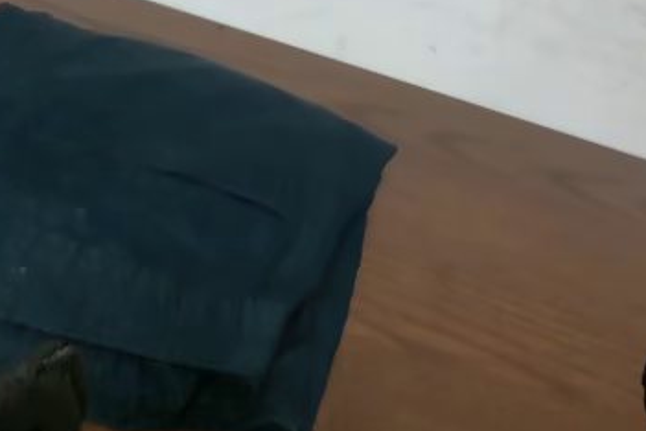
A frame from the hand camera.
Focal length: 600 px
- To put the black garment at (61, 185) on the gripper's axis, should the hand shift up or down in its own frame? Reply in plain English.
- In the end effector's frame, pointing straight at the black garment at (61, 185) requires the gripper to move down.
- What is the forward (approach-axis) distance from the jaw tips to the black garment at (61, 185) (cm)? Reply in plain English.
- For the fingertips to be even with the black garment at (61, 185), the arm must advance 17.6 centimetres.
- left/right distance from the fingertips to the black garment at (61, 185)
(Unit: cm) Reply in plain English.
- Relative to the jaws, the side-to-side position of the black garment at (61, 185) is 14.4 centimetres left.
